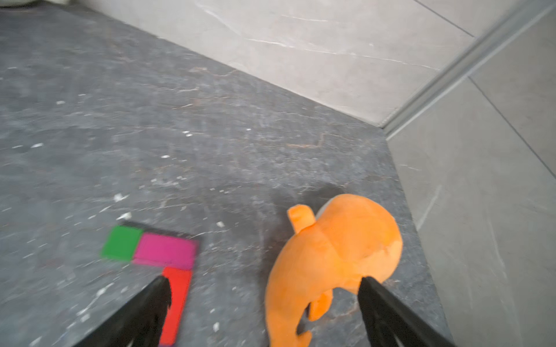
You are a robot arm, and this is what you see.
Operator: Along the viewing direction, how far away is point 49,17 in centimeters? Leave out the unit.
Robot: 32.7
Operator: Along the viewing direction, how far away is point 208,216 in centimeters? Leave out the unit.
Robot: 26.2
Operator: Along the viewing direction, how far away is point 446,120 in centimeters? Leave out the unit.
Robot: 45.2
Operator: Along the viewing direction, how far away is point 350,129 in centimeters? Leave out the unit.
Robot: 48.7
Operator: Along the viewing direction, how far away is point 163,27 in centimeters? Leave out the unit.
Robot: 41.4
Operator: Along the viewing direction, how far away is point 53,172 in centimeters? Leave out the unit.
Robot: 22.3
